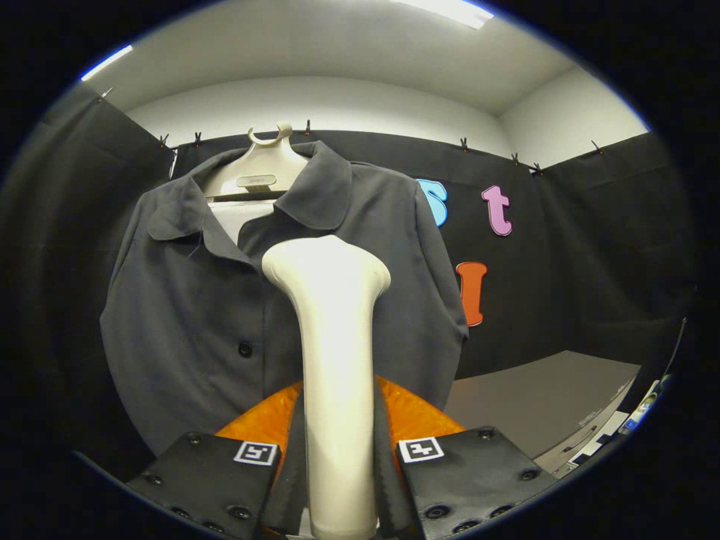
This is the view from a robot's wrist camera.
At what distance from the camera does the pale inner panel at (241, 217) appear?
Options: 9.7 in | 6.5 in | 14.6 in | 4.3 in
9.7 in

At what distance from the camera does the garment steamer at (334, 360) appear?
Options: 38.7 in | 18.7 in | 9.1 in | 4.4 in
4.4 in

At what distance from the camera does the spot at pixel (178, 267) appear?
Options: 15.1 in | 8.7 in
8.7 in

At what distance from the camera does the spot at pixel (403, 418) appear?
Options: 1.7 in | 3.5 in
3.5 in

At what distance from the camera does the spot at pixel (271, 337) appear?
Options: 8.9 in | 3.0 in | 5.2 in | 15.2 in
8.9 in

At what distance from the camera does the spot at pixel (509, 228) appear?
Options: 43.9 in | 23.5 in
43.9 in

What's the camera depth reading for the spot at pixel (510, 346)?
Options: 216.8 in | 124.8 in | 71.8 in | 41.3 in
41.3 in

